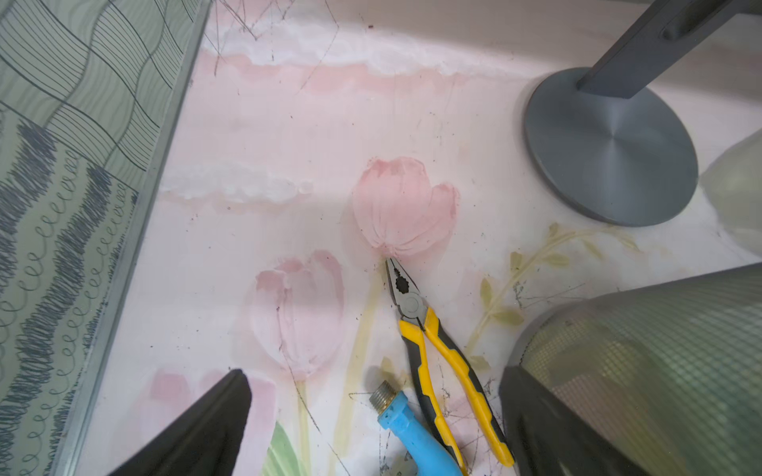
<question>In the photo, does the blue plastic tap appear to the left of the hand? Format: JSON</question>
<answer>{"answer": false}</answer>
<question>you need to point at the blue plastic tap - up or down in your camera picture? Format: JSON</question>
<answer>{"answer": "down"}</answer>
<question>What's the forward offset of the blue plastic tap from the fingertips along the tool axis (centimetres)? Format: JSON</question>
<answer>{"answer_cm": 5.4}</answer>
